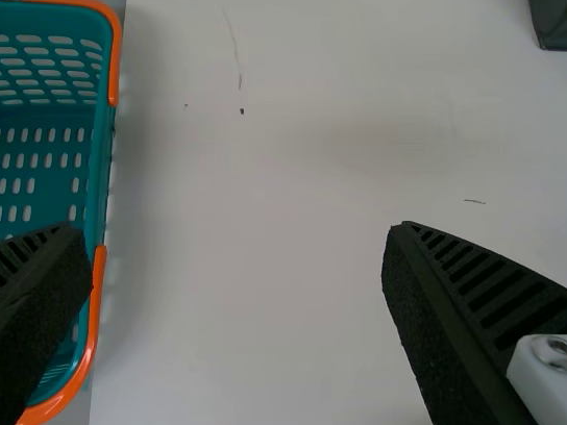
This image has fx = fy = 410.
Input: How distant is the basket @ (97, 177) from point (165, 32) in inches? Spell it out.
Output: eight inches
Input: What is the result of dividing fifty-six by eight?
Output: Seven
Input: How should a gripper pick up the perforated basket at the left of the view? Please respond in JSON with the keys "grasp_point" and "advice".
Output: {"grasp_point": "rim", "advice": "Close the jaws on either side of the rim, lift slowly and keep the basket level."}
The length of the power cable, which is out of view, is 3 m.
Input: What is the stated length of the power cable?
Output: 3 m
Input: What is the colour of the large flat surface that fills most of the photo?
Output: Light grey or off-white
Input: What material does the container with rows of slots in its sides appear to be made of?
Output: It appears to be made of plastic.
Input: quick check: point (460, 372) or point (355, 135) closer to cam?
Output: point (460, 372)
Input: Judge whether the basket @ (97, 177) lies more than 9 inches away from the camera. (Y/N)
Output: Y
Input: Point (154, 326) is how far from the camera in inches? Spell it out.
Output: fourteen inches
